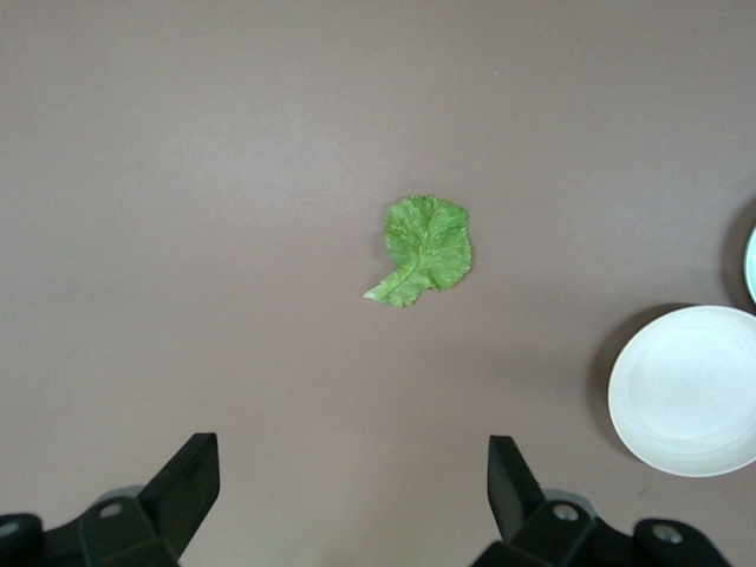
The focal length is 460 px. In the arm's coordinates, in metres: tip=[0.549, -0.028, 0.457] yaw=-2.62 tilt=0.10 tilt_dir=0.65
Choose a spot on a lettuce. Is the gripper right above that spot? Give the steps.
Lettuce: pixel (422, 251)
Going straight down, the gripper lands at: (406, 301)
Gap right in the image ≈ 0.022 m
Gap up in the image ≈ 0.066 m
Image right, in the arm's axes = (cos(yaw), sin(yaw)) = (cos(-2.62), sin(-2.62)) = (-0.867, -0.498)
Image up, in the arm's axes = (-sin(yaw), cos(yaw)) = (0.498, -0.867)
Move = gap right × image right + gap up × image up = 0.022 × (-0.867, -0.498) + 0.066 × (0.498, -0.867) = (0.014, -0.068) m
New position = tip + move = (0.549, -0.028) + (0.014, -0.068) = (0.563, -0.096) m
Length of the move = √(0.014² + (-0.068)²) = 0.069 m
Lined up (within 0.02 m)? 0.069 ≥ 0.02, so no
